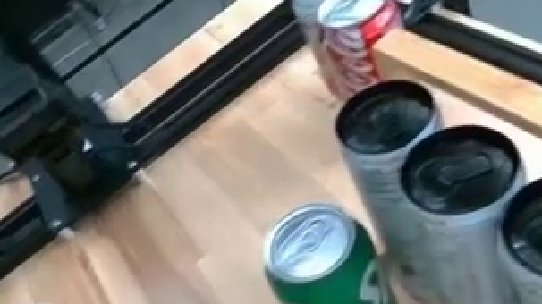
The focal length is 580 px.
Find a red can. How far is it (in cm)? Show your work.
Position in the image: (358, 15)
Edge pixels: (327, 47), (392, 30)
Apparent size = sqrt((392 - 327)**2 + (47 - 30)**2) = 67 px
True size ~ 5.2 cm
Distance = focal length * true size / apparent size = 580 * 5.2 / 67 = 45.0 cm
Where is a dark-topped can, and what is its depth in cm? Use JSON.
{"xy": [387, 117], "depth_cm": 31.5}
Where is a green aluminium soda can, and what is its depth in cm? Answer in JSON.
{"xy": [322, 265], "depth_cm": 31.5}
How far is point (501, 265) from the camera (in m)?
0.250
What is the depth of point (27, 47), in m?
0.952
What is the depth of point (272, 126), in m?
0.612
